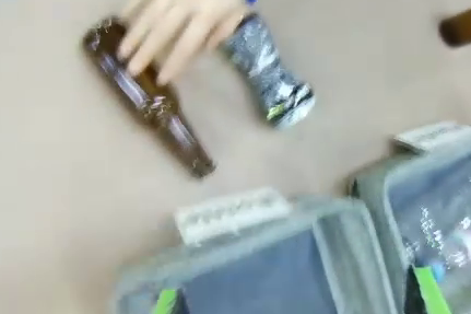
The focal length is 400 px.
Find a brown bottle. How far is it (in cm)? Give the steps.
Location: (154, 101)
Opposite edges: (137, 111), (170, 85)
Size in pixels = √((170 − 137)² + (111 − 85)²) = 42 px
True size ≈ 4.1 cm
Distance from the camera = focal length × true size / size in pixels = 400 × 4.1 / 42 = 39.0 cm
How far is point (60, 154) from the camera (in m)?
0.370
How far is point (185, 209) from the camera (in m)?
0.424
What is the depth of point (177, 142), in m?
0.387
